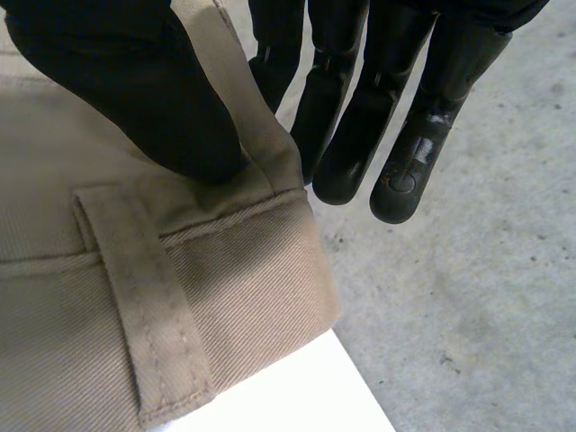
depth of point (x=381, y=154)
That's 19.2 in.
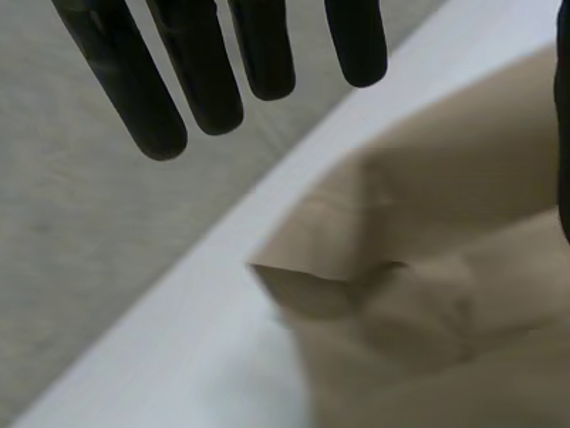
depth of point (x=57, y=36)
That's 18.8 in.
